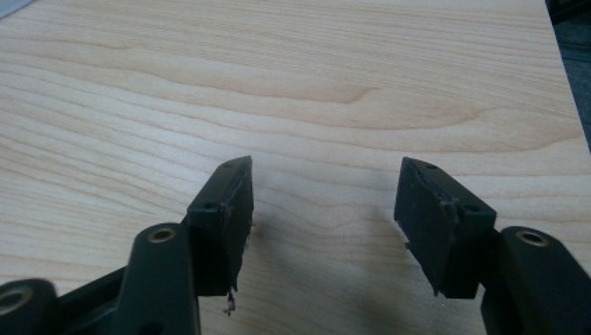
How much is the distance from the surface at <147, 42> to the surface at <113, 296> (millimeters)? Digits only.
152
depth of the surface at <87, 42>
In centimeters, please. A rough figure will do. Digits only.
17
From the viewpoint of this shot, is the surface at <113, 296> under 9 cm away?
yes
